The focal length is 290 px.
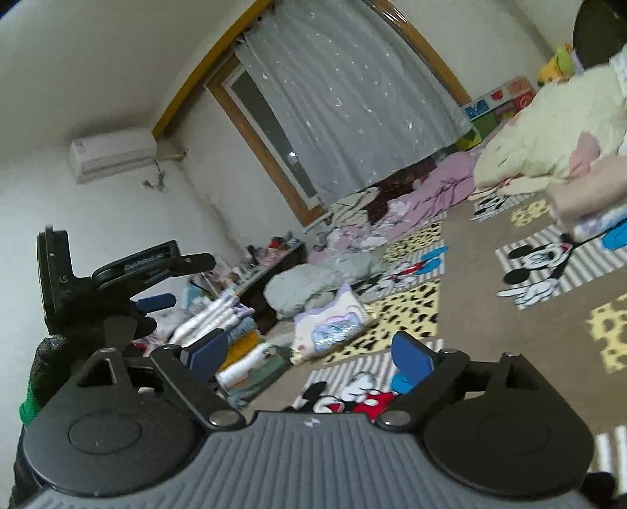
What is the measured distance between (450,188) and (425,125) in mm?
488

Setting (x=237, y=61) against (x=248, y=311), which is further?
(x=237, y=61)

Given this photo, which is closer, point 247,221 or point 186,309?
point 186,309

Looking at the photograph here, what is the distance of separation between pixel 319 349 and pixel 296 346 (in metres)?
0.107

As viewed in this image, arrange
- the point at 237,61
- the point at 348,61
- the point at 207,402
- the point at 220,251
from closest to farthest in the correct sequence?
1. the point at 207,402
2. the point at 348,61
3. the point at 237,61
4. the point at 220,251

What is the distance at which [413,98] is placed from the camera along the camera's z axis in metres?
1.429

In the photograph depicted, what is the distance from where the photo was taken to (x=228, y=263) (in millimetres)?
2443

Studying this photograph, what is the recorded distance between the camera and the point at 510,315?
1.350 feet

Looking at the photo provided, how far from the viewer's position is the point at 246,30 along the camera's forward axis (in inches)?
64.46

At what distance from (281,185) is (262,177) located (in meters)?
0.182

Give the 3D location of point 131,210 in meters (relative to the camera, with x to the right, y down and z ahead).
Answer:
(-1.388, -0.421, 1.934)

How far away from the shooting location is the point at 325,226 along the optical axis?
1.957 meters

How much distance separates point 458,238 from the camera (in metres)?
0.881

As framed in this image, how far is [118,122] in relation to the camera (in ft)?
6.220

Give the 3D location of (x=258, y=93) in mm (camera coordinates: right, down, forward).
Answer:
(-401, -1312, 1941)

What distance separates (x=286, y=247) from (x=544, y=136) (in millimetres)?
1848

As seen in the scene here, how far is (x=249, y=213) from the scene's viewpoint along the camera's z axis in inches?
94.77

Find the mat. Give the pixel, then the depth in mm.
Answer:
(463, 313), 517 mm
